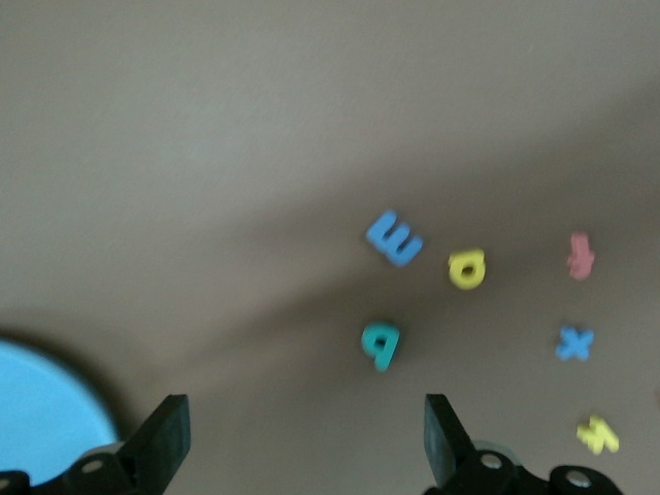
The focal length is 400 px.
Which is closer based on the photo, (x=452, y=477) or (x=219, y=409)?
(x=452, y=477)

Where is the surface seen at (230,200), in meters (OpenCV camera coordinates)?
(-0.071, -0.035, 0.275)

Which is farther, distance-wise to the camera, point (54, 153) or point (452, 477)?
point (54, 153)

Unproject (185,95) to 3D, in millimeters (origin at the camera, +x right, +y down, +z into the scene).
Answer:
(-96, -102, 258)

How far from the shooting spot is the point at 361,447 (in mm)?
326

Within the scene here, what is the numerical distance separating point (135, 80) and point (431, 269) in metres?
0.239

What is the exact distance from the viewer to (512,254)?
0.302 meters

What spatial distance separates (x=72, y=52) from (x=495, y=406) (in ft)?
1.307

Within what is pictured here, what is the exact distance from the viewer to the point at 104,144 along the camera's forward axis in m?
0.260

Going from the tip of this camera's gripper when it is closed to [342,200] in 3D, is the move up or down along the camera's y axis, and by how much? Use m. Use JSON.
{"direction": "up", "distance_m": 0.098}

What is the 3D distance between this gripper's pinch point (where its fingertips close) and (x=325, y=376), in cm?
14.9

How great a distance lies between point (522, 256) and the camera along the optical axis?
0.303 meters

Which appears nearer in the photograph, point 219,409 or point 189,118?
point 189,118

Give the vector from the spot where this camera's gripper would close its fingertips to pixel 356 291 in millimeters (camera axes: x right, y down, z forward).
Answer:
(27, -33, 133)

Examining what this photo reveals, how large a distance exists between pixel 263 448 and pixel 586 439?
10.86 inches

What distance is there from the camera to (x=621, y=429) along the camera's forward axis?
0.346 meters

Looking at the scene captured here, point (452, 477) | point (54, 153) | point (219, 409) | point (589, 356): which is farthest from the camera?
point (589, 356)

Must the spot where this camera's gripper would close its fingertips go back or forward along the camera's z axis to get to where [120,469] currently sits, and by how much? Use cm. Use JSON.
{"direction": "back", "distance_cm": 6.2}

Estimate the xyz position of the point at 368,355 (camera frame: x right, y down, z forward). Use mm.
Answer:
(27, 80, 309)

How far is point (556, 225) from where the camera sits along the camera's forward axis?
0.300m

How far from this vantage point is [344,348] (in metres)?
0.306

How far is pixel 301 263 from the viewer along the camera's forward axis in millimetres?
289

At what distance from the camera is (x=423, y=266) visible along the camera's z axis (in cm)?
29.8

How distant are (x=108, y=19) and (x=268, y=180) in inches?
5.40

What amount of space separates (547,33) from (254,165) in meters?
0.219

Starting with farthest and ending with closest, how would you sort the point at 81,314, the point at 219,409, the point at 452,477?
the point at 219,409
the point at 81,314
the point at 452,477

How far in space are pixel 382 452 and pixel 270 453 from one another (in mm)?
91
